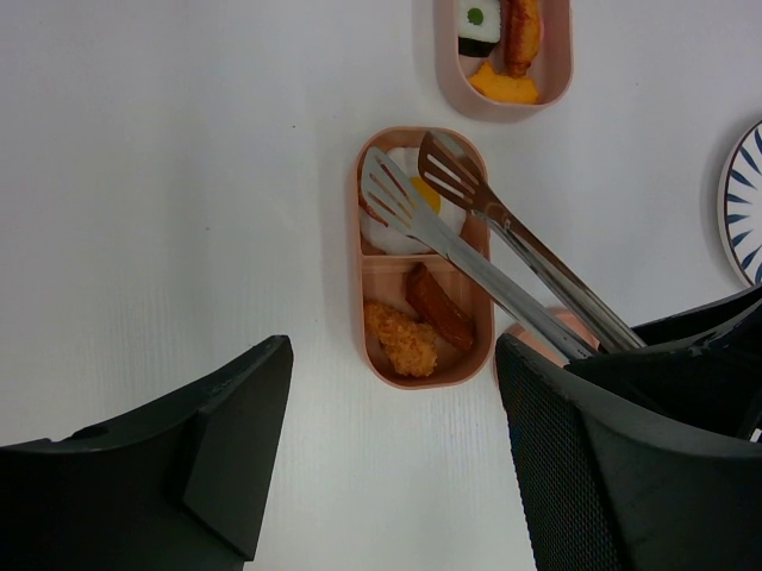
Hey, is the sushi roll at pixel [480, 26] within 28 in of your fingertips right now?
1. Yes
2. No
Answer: 1.
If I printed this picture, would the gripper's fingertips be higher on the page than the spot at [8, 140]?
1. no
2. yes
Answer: 1.
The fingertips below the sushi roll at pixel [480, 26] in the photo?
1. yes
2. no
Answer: 1.
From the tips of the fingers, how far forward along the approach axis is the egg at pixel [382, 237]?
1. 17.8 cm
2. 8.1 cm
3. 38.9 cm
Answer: 1.
